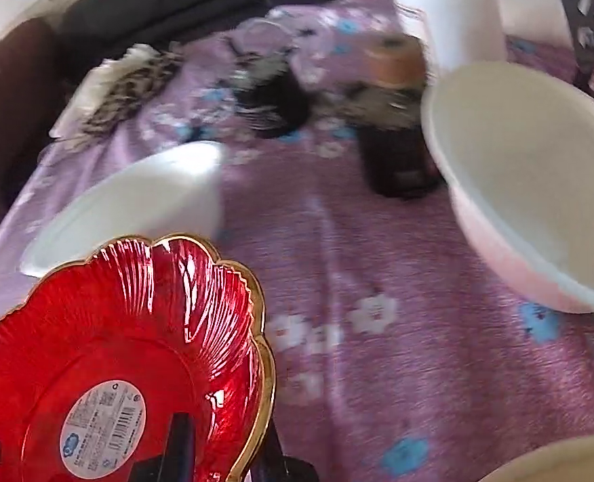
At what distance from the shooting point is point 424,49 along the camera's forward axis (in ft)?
0.686

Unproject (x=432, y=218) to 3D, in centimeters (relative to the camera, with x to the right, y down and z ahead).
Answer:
(7.9, -1.5, 23.6)

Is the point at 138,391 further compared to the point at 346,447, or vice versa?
the point at 346,447

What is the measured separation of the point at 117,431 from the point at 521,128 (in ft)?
0.815

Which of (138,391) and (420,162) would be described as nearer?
(138,391)

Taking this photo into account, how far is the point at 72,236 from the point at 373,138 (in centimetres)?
21.9

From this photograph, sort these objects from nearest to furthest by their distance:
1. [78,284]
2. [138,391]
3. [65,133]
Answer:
[138,391]
[78,284]
[65,133]

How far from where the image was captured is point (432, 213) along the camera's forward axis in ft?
0.781

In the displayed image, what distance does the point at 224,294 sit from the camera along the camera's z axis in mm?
136

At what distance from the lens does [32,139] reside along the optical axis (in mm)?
1292

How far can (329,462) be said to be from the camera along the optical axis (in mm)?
169

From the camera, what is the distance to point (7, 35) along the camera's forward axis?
1.282 metres

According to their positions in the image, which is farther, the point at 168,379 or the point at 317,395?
the point at 317,395

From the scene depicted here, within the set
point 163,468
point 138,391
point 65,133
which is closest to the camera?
point 163,468

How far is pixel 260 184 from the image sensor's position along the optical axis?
30.5cm

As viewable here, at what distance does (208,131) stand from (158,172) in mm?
100

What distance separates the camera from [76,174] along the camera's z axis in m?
0.438

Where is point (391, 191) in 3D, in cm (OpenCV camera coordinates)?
(5.9, -3.2, 25.2)

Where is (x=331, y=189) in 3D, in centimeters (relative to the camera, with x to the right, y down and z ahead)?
(2.3, -3.4, 27.7)

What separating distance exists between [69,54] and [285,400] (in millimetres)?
1670

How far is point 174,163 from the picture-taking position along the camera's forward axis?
0.969 feet

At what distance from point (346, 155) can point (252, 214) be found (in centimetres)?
8.1

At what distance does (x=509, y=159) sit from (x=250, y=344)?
6.72 inches
